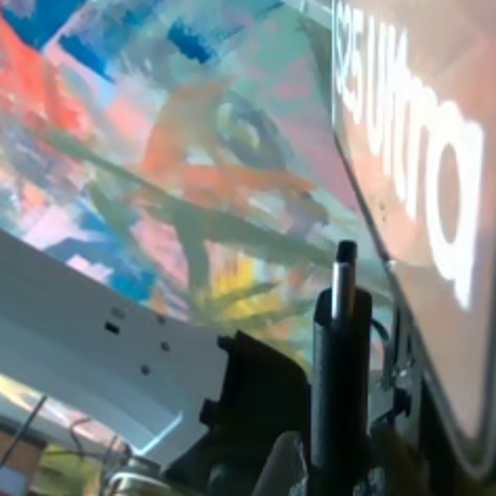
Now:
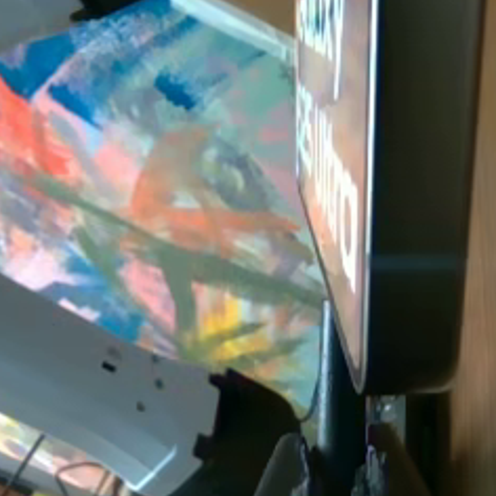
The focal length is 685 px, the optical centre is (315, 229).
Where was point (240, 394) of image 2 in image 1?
[250, 357]
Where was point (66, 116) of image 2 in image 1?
[77, 69]
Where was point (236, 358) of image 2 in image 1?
[249, 317]
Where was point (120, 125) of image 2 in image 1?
[133, 78]
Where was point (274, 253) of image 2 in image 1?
[288, 212]
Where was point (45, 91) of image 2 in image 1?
[55, 42]
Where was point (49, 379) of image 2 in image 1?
[51, 339]
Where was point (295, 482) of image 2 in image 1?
on the gripper
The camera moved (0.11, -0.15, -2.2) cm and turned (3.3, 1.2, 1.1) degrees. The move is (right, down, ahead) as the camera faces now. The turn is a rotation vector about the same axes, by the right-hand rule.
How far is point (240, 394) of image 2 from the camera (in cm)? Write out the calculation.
In image 1: (250, 357)
Lens distortion: small
Without the rotation = (250, 357) rotated by (-3.3, -1.2, -1.1) degrees = (237, 400)
Disparity in y = 400 - 394 = 6 px, too small to triangulate
Estimated depth ≈ 39.8 cm
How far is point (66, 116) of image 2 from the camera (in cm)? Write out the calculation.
In image 1: (77, 69)
Lens distortion: small
Without the rotation = (77, 69) rotated by (-3.3, -1.2, -1.1) degrees = (61, 114)
Disparity in x = 61 - 66 = -5 px, too small to triangulate
Estimated depth ≈ 98.3 cm
